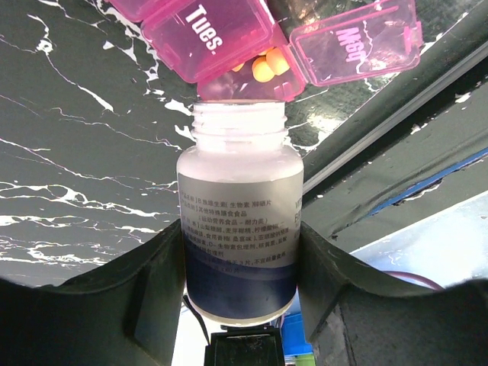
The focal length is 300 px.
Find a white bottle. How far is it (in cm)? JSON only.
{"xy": [241, 177], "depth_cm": 9.7}
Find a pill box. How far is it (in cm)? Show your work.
Pixel: (202, 38)
Endpoints: (156, 50), (419, 50)
Size in the image = 419 - 156 = 263 px
Actual size ≈ 8.6 cm
Distance from the camera = focal length * actual size / size in the image = 300 * 8.6 / 263 = 9.8 cm
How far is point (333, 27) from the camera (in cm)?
9.5
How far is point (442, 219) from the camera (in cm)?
28.8
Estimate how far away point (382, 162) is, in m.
0.20
